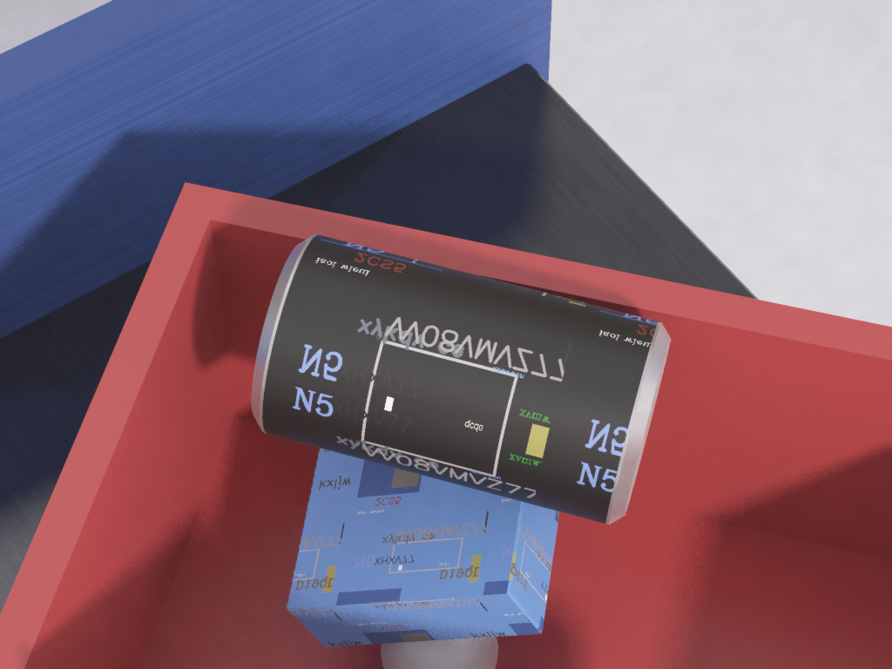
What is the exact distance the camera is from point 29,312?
0.93 m

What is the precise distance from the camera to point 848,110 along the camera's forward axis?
205.3 cm

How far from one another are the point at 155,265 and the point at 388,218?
183mm

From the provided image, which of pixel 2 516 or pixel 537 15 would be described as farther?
pixel 537 15

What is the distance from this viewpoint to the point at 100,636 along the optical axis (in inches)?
30.71

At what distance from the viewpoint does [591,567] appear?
0.86 metres

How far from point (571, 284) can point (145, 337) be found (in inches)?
5.52

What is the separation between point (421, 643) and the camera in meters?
0.80

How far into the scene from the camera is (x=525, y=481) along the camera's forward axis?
74.3cm

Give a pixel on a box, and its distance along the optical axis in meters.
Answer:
[416,558], 0.783 meters

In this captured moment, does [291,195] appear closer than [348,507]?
No

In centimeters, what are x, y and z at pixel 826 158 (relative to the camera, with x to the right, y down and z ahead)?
(31.9, -14.7, 202.1)

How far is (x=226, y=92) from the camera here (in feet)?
2.97

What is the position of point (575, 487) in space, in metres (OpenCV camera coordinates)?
(0.040, 0.047, 0.739)

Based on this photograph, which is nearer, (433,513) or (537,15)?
(433,513)

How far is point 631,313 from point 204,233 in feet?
0.47

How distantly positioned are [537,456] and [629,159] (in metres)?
1.30

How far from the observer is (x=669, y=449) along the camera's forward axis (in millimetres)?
843
